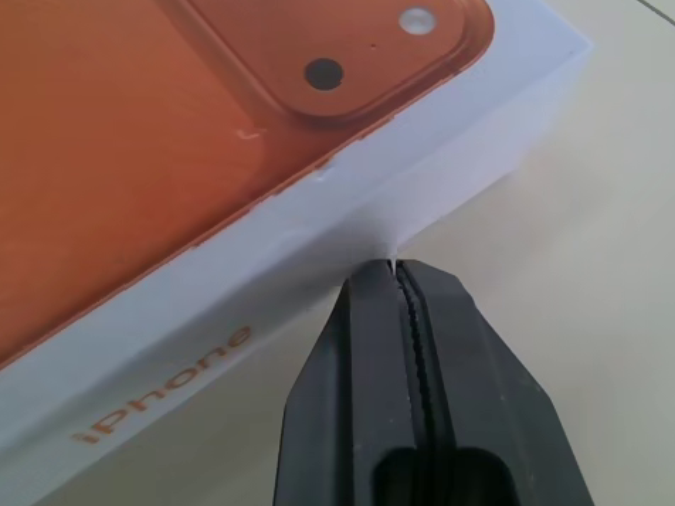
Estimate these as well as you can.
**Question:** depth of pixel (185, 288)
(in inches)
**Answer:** ~3.1 inches

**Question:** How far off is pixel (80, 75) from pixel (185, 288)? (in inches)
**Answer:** ~1.7 inches

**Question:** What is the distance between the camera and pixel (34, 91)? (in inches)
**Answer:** ~3.6 inches

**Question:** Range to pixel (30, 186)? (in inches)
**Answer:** ~3.4 inches

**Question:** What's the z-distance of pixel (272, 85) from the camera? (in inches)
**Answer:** ~3.6 inches

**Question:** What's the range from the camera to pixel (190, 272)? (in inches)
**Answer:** ~3.1 inches

